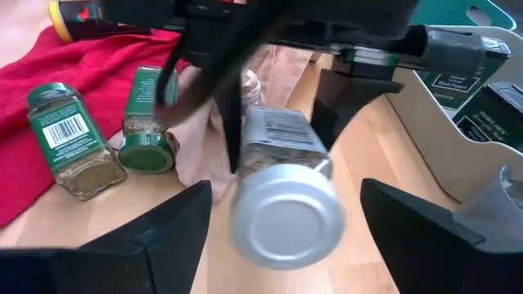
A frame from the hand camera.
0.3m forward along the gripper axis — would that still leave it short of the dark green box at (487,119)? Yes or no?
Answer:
No.
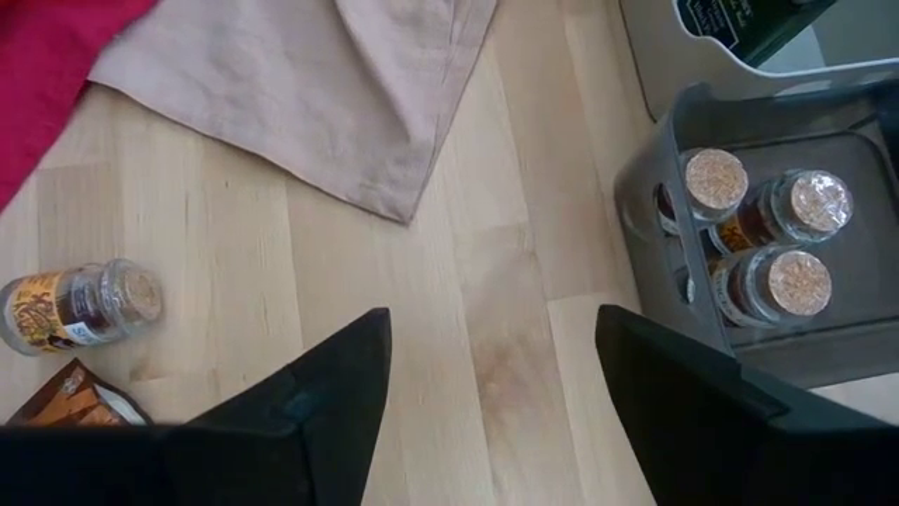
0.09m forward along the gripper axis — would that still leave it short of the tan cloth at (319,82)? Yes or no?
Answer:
Yes.
